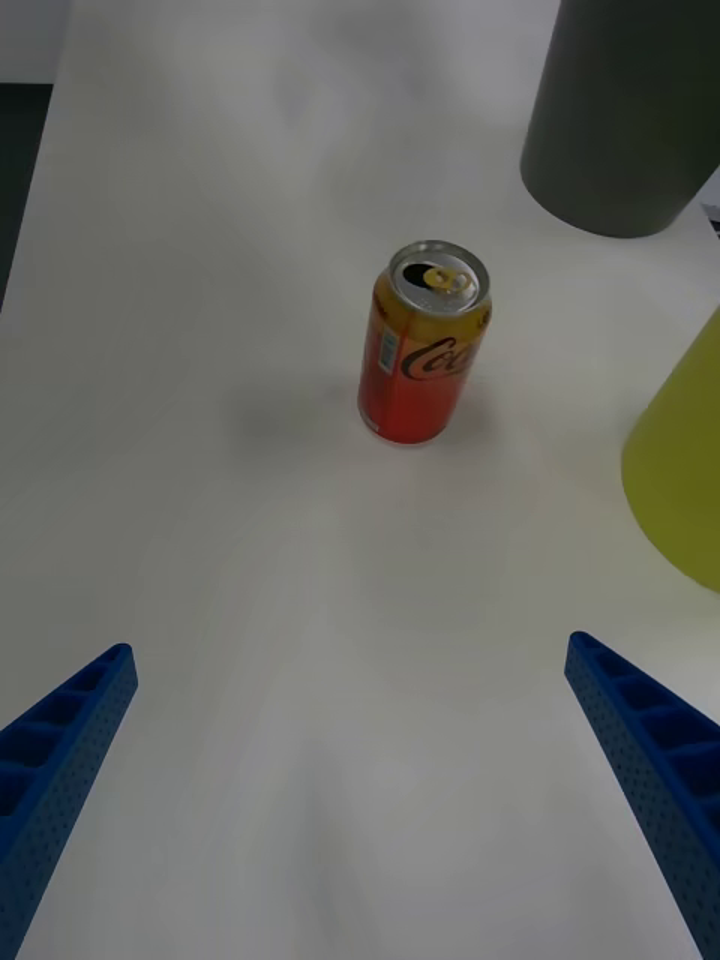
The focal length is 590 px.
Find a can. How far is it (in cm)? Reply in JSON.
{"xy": [428, 318], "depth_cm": 29.7}
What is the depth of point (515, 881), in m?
0.286
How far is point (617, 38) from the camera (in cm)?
40.7
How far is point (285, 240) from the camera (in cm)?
47.9
